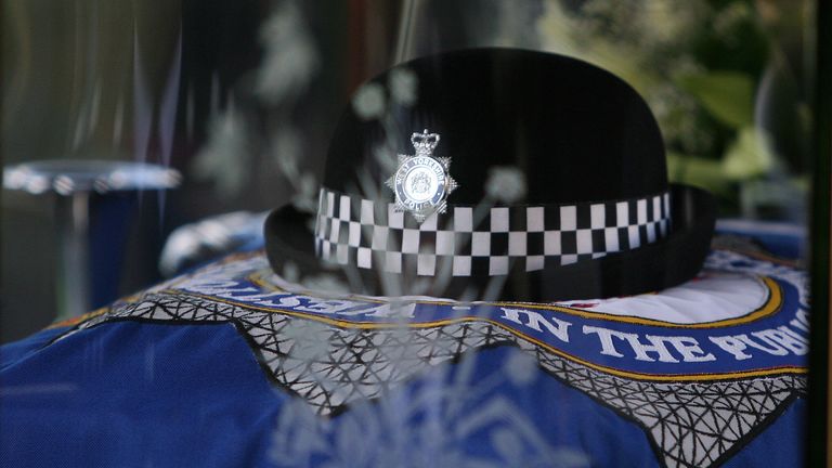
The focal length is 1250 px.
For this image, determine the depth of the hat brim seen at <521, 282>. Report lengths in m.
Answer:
0.689 metres
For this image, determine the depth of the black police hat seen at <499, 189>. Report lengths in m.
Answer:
0.686 metres
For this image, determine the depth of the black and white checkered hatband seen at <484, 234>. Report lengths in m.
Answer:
0.688 metres
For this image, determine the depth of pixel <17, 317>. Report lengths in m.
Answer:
0.681 metres
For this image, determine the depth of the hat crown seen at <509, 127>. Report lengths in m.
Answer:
0.680 metres
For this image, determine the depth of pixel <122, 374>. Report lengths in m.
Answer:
0.612 metres
